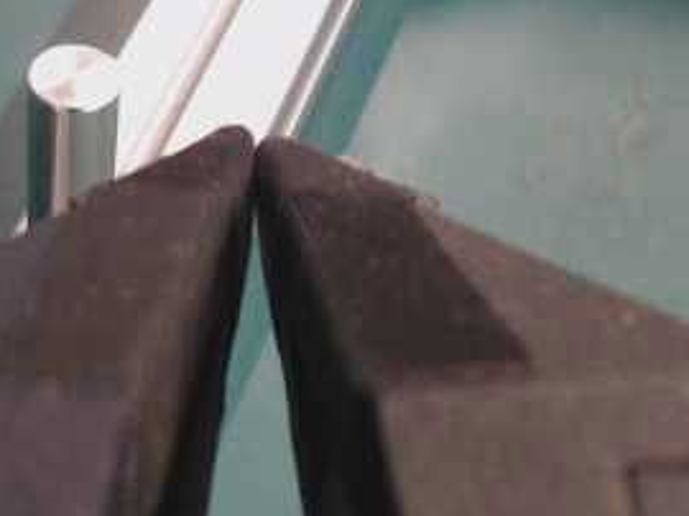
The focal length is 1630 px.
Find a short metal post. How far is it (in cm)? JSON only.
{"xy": [72, 83], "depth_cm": 20.5}
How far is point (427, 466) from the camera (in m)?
0.074
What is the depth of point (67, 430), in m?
0.078
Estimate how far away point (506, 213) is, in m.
0.308
